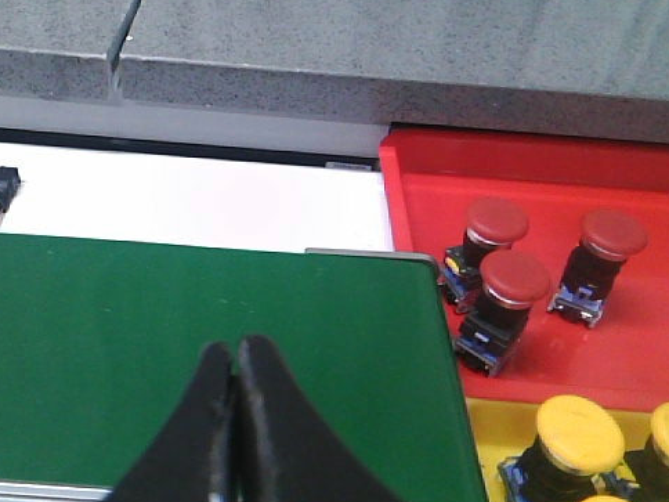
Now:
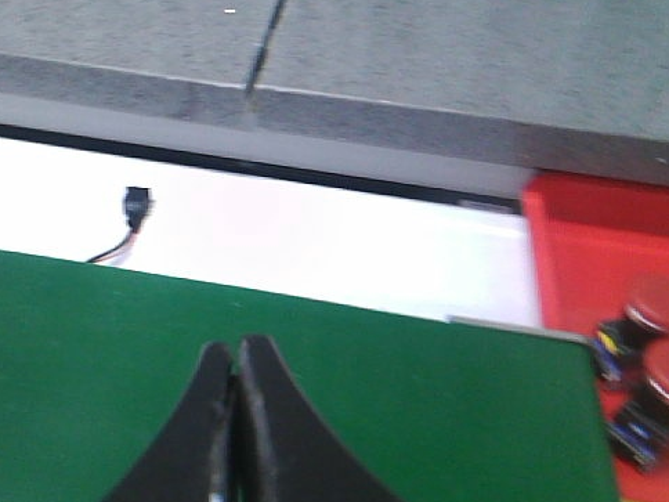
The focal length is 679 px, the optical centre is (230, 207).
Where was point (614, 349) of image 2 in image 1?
[459, 271]
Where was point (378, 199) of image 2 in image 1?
[250, 166]
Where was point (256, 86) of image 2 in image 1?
[120, 56]
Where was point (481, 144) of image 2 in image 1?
[338, 102]
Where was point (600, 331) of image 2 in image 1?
[446, 257]
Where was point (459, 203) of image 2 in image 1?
[323, 165]
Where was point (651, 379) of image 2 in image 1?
[489, 287]
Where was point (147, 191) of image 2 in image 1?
[14, 170]
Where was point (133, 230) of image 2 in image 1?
out of view
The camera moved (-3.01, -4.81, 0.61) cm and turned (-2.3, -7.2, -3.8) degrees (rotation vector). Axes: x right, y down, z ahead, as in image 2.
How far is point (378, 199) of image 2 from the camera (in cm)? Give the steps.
Match in image 1: (250, 166)
Lens distortion: small
Without the rotation = (250, 166) rotated by (2.3, 7.2, 3.8) degrees = (340, 142)
Shift in y = 142 - 199 = -57 px
Pixels from centre = 142 - 207 = -65 px
Depth = (focal length * move down - pixels from centre * move ahead) / shift = (679 * (-4.81) - (-65) * 0.61) / (-57) = (-3265.99 - (-39.65)) / (-57) = -3226.34 / (-57) = 56.6 cm
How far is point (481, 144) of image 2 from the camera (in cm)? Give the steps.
Match in image 1: (338, 102)
Lens distortion: small
Without the rotation = (338, 102) rotated by (2.3, 7.2, 3.8) degrees = (437, 81)
Shift in y = 81 - 144 = -63 px
Pixels from centre = 81 - 207 = -126 px
Depth = (focal length * move down - pixels from centre * move ahead) / shift = (679 * (-4.81) - (-126) * 0.61) / (-63) = (-3265.99 - (-76.86)) / (-63) = -3189.13 / (-63) = 50.6 cm
